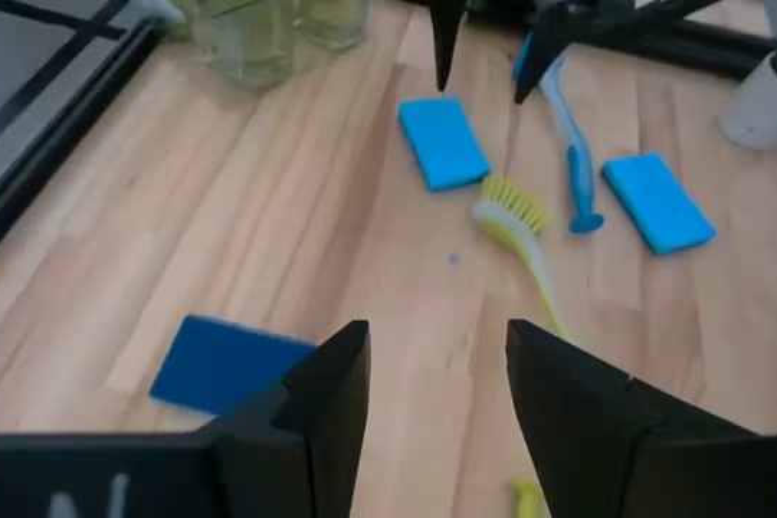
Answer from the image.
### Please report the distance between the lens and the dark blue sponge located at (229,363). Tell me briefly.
327 mm, roughly.

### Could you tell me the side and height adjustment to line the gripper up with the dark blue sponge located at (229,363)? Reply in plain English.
131 mm to the left and 123 mm down to line up with the dark blue sponge located at (229,363).

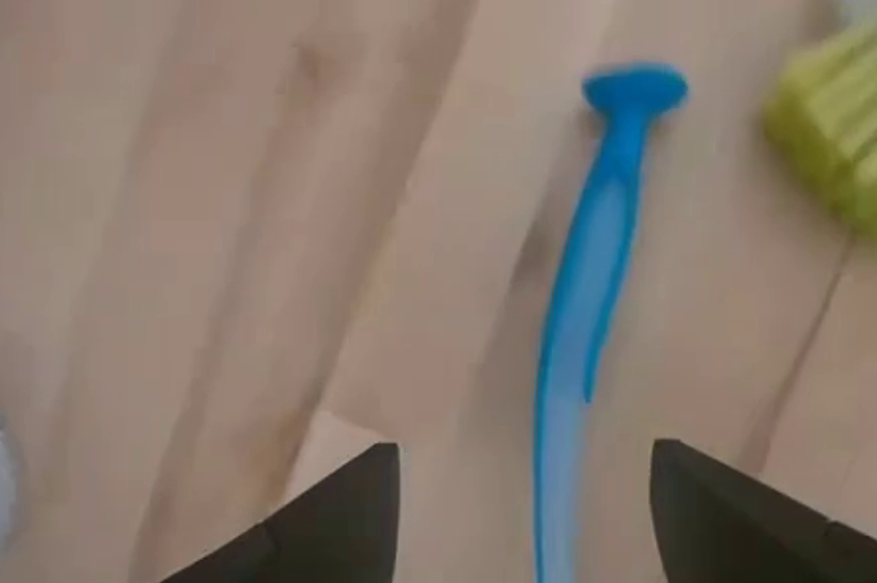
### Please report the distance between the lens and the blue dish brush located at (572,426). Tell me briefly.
186 mm, roughly.

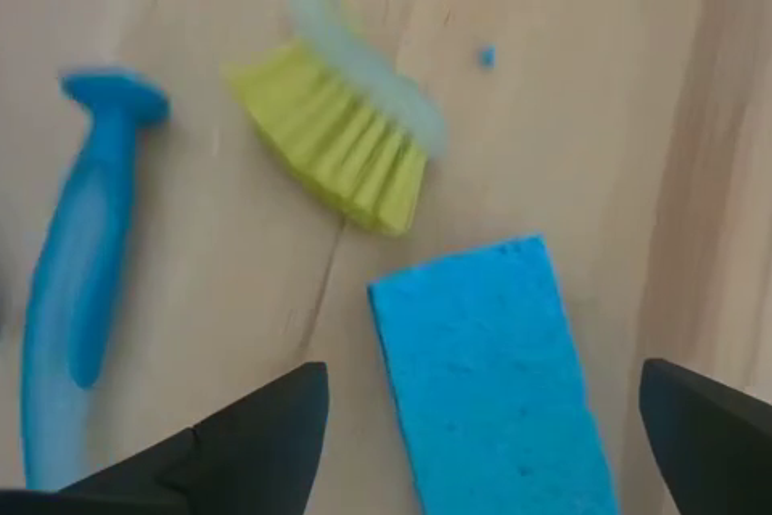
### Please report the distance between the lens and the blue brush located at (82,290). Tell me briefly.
152 mm, roughly.

